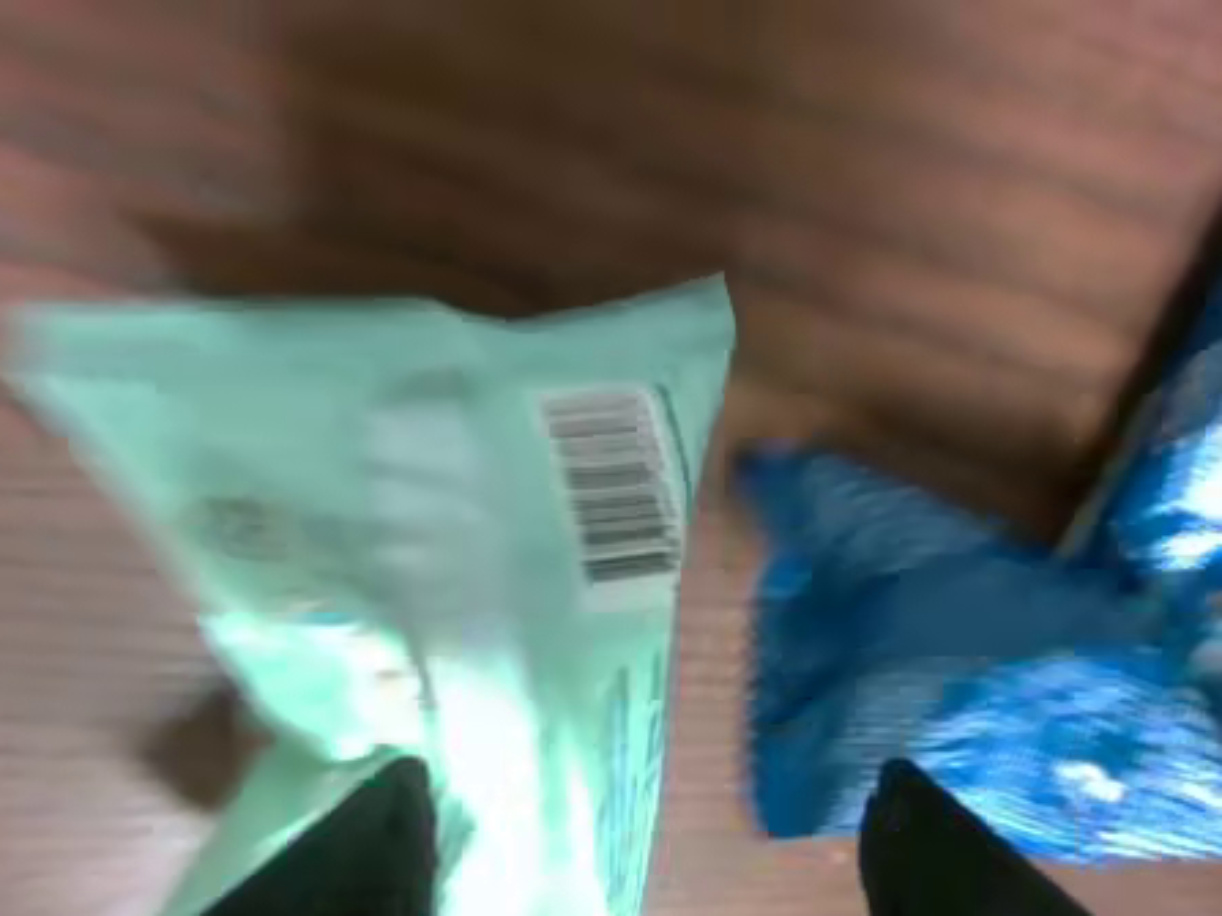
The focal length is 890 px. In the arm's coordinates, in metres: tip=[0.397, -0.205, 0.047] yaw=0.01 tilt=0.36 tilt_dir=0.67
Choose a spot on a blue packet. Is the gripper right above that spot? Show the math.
Blue packet: pixel (1048, 657)
Going straight down, the gripper lands at: (610, 759)
Error right in the picture ≈ 0.068 m
Error up in the picture ≈ 0.002 m
Picture right, in the arm's axes = (cos(yaw), sin(yaw)) = (cos(0.01), sin(0.01)) = (1.000, 0.010)
Picture up, in the arm's axes = (-sin(yaw), cos(yaw)) = (-0.010, 1.000)
Move = error right · picture right + error up · picture up = 0.068 · (1.000, 0.010) + 0.002 · (-0.010, 1.000) = (0.068, 0.003) m
Target = tip + move = (0.397, -0.205) + (0.068, 0.003) = (0.465, -0.202) m
Length of the move = √(0.068² + 0.003²) = 0.068 m
Lined up (within 0.02 m)? 0.068 ≥ 0.02, so no
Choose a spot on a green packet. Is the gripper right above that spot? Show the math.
Green packet: pixel (419, 548)
Going straight down, the gripper lands at: (610, 759)
Error right in the picture ≈ -0.021 m
Error up in the picture ≈ 0.026 m
Picture right, in the arm's axes = (cos(yaw), sin(yaw)) = (cos(0.01), sin(0.01)) = (1.000, 0.010)
Picture up, in the arm's axes = (-sin(yaw), cos(yaw)) = (-0.010, 1.000)
Move = error right · picture right + error up · picture up = -0.021 · (1.000, 0.010) + 0.026 · (-0.010, 1.000) = (-0.021, 0.026) m
Target = tip + move = (0.397, -0.205) + (-0.021, 0.026) = (0.376, -0.179) m
Length of the move = √((-0.021)² + 0.026²) = 0.033 m
Lined up (within 0.02 m)? 0.033 ≥ 0.02, so no
